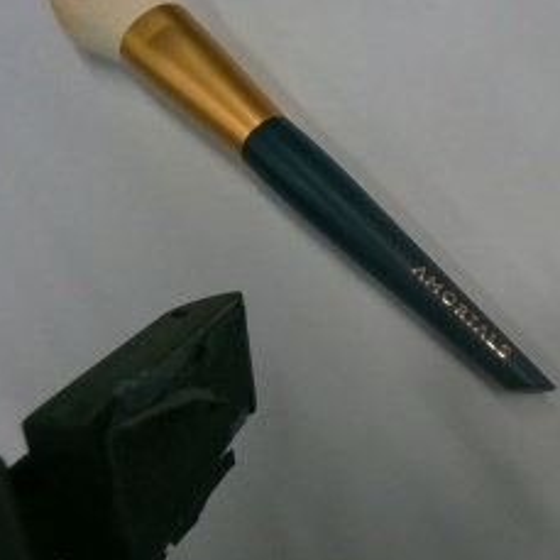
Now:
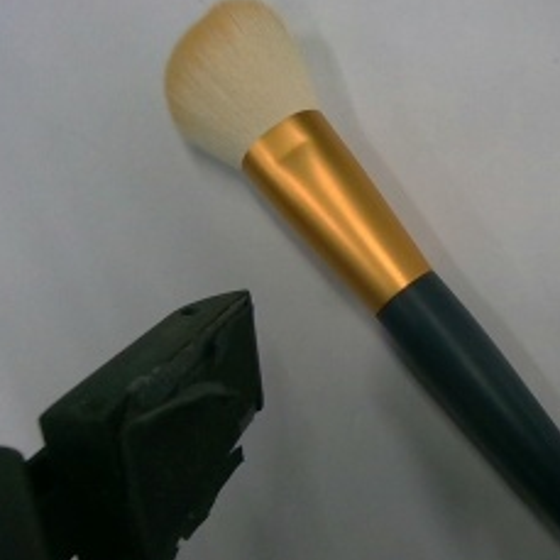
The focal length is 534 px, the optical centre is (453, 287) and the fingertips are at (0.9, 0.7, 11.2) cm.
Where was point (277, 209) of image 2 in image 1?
[158, 89]
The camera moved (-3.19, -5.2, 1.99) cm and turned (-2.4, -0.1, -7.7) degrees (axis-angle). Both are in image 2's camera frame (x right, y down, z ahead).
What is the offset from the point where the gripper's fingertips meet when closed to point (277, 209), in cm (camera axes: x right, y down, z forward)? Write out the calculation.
Match in image 1: (158, 89)
Lens distortion: small
Without the rotation = (158, 89) rotated by (2.4, 0.1, 7.7) degrees = (185, 25)
Parallax in y = 25 - 209 = -184 px
Pixels from centre = 25 - 287 = -262 px
Depth = (focal length · move down - pixels from centre · move ahead) / parallax = (534 · (-5.2) - (-262) · 1.99) / (-184) = (-2776.8 - (-521.38)) / (-184) = -2255.42 / (-184) = 12.3 cm
Right of the camera = (x - centre x) · depth / focal length = (277 - 453) · 12.3 / 534 = -4.1 cm
Down from the camera = (y - centre y) · depth / focal length = (209 - 287) · 12.3 / 534 = -1.8 cm
From the fingertips = (right, down, depth) - fingertips = (-4.1, -1.8, 12.3) - (0.9, 0.7, 11.2) = (-5.0, -2.5, 1.1) cm
Between the fingers? no
